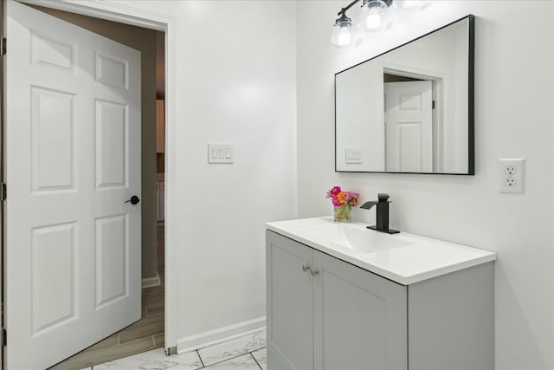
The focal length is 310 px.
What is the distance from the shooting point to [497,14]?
3.58 ft

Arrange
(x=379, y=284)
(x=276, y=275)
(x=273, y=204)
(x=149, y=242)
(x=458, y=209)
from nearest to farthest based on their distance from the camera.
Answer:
(x=379, y=284), (x=458, y=209), (x=276, y=275), (x=273, y=204), (x=149, y=242)

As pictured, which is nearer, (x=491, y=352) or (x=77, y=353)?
(x=491, y=352)

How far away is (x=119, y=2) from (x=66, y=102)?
64 cm

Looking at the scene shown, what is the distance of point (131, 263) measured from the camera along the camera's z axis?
2.23 m

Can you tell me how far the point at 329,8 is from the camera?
1.91 meters

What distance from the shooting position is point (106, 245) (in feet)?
6.75

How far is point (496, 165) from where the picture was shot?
3.64 feet

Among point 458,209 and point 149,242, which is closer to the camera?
point 458,209

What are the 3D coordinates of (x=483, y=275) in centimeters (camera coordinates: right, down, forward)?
(72, 32, 109)

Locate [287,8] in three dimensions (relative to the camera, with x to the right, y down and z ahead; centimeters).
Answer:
(8, -126, 222)

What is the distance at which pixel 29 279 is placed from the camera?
65.4 inches

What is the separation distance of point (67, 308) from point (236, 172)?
1289mm

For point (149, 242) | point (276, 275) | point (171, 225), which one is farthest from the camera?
point (149, 242)

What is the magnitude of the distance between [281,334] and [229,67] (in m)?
1.60

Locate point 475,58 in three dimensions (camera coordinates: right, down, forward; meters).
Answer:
(0.75, -0.47, 1.16)

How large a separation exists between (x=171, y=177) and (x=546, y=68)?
1.74 m

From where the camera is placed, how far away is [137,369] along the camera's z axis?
1742 millimetres

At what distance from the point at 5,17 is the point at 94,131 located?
0.68 meters

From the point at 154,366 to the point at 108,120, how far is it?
154cm

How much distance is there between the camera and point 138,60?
2.24m

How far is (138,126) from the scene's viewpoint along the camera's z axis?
7.33ft

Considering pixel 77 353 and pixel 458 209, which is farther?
pixel 77 353
